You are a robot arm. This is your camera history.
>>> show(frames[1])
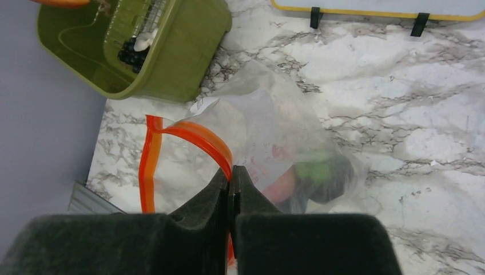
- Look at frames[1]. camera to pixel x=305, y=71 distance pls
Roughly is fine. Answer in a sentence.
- The camera sees pixel x=305, y=71 at a depth of 424 millimeters.
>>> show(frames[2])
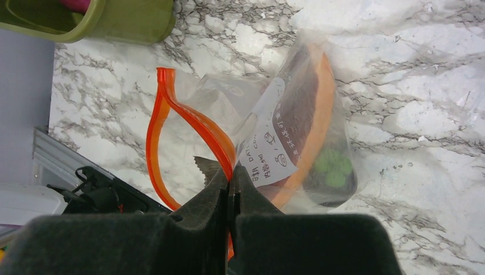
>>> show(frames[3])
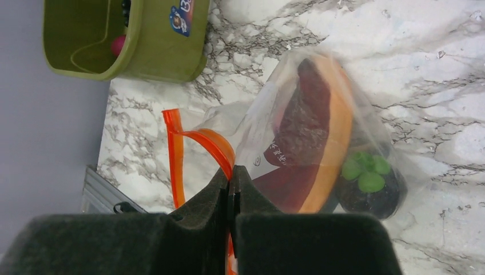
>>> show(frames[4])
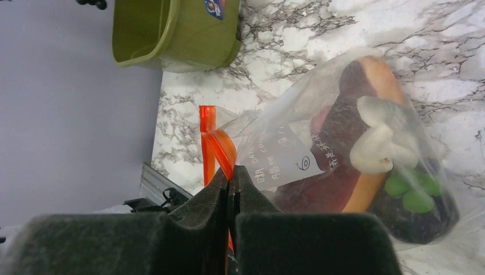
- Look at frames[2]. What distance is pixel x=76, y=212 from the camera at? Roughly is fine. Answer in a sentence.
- In camera coordinates, pixel x=76, y=212 has a depth of 461 millimeters.
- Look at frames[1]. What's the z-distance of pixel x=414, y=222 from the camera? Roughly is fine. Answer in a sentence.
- From the lens, pixel x=414, y=222 is about 340 millimeters away.
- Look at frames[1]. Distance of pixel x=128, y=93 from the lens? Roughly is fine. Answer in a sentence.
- From where the picture was taken, pixel x=128, y=93 is about 375 millimeters away.
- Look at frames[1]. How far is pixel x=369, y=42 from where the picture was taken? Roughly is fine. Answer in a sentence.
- The camera sees pixel x=369, y=42 at a depth of 382 millimeters.
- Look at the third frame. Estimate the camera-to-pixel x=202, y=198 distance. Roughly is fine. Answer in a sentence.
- The camera is separated from pixel x=202, y=198 by 93 millimeters.
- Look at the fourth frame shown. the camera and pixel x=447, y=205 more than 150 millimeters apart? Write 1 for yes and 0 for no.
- 1
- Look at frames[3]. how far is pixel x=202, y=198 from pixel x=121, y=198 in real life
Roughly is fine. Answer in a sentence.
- Pixel x=202, y=198 lies at a distance from pixel x=121, y=198 of about 605 millimeters.
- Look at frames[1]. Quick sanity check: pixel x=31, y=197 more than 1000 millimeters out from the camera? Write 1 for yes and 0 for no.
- 0
